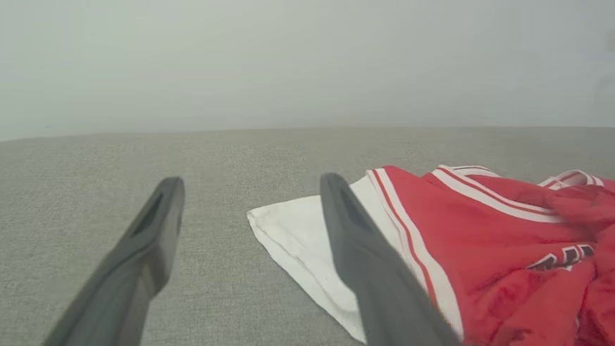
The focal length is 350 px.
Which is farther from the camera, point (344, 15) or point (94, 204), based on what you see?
point (344, 15)

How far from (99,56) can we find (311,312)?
51.4 cm

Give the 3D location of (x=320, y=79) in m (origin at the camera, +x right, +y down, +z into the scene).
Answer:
(0.023, -0.165, 0.614)

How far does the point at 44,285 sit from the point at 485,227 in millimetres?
335

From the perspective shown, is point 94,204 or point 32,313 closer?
point 32,313

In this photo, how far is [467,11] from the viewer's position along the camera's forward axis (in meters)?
0.605

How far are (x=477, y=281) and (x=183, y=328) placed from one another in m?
0.191

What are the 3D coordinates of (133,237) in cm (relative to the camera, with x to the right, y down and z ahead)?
(-4.1, 1.6, 7.9)

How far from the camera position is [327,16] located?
55.6 cm

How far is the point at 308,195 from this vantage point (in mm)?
328

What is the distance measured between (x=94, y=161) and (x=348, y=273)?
0.364m

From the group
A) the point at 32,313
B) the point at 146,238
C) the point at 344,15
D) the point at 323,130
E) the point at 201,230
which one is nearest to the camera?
the point at 146,238

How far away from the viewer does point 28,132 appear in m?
0.549

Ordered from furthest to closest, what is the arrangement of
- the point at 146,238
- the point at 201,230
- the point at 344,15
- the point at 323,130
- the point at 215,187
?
the point at 344,15 → the point at 323,130 → the point at 215,187 → the point at 201,230 → the point at 146,238

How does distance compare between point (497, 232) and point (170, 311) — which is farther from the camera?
point (497, 232)

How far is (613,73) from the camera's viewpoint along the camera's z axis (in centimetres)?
75.5

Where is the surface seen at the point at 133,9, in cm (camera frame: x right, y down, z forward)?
(-26.0, -24.6, 48.4)

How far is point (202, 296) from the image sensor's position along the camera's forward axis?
228mm

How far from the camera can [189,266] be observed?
0.246 m

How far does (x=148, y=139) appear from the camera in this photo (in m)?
0.413

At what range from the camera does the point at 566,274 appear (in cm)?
22.6

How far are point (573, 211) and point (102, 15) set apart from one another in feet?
2.006

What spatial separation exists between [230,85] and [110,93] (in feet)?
0.661
